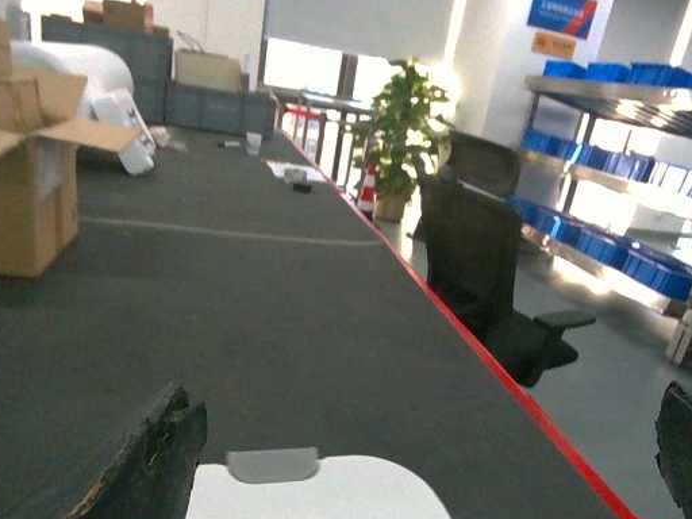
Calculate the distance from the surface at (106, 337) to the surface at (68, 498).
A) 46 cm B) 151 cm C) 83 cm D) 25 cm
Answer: C
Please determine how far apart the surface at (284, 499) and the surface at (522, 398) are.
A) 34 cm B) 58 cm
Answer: B
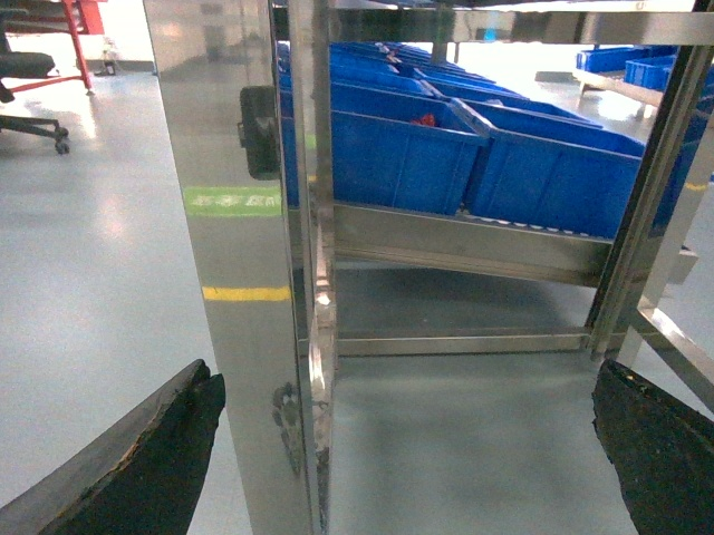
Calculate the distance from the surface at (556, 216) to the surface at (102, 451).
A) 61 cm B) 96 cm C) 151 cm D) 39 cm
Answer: B
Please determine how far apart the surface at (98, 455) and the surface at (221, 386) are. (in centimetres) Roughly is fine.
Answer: 3 cm
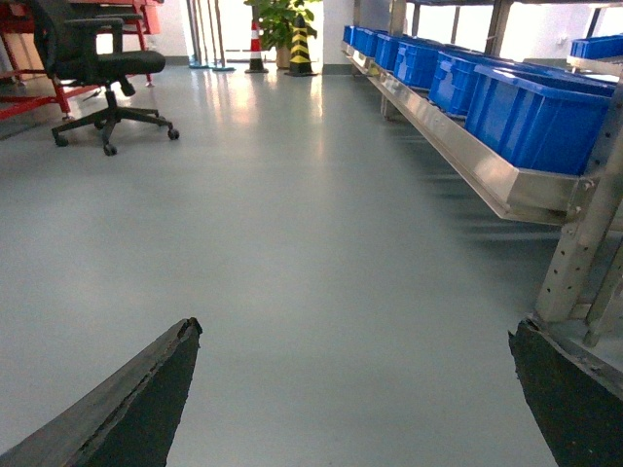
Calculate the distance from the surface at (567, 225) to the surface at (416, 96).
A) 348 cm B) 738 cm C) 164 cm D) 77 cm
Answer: D
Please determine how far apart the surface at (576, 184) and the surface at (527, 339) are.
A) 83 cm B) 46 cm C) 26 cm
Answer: A
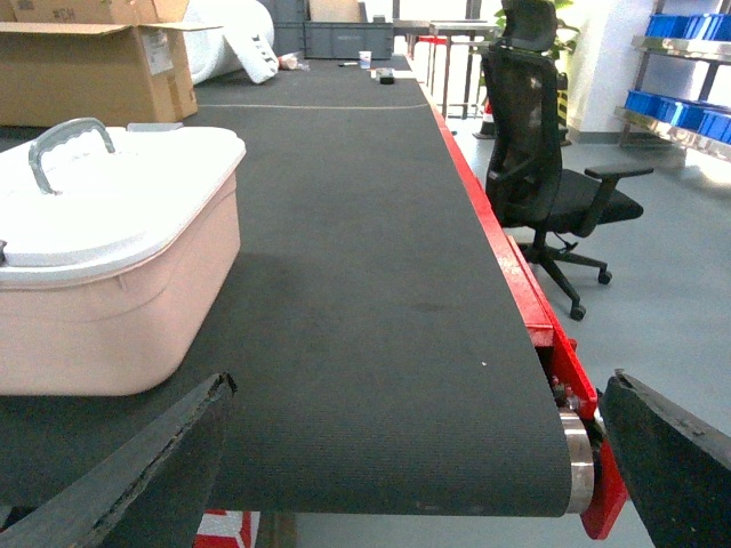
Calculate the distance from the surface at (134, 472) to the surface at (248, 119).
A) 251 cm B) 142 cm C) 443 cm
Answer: B
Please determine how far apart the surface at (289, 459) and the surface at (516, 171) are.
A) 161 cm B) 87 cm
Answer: A
